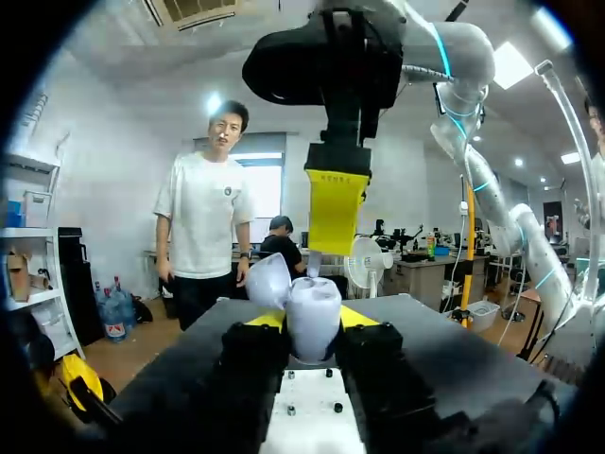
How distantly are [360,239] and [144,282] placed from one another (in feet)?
8.911

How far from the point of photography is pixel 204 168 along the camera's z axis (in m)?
0.759

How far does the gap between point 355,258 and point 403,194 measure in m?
2.081

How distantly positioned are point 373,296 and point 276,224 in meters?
1.061

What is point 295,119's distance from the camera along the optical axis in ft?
8.390

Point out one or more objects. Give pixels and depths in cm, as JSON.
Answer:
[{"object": "pale lilac earbud case", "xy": [314, 307], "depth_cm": 8.5}]

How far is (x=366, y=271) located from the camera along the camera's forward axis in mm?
1169

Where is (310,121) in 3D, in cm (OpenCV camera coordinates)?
(-1.5, -162.9, 263.4)

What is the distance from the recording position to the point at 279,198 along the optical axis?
2925 millimetres

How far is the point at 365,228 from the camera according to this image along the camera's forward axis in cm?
277.5

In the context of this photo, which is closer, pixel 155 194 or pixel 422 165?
pixel 155 194

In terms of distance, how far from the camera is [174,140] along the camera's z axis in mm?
2501

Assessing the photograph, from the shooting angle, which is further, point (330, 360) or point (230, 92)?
point (230, 92)

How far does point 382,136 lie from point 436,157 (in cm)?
103.8

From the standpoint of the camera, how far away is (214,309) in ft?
1.716

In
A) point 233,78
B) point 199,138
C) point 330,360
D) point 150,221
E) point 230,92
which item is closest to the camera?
point 330,360

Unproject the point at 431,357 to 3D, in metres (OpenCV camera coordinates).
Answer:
(0.228, 0.238, 0.270)

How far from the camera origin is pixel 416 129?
2.653m
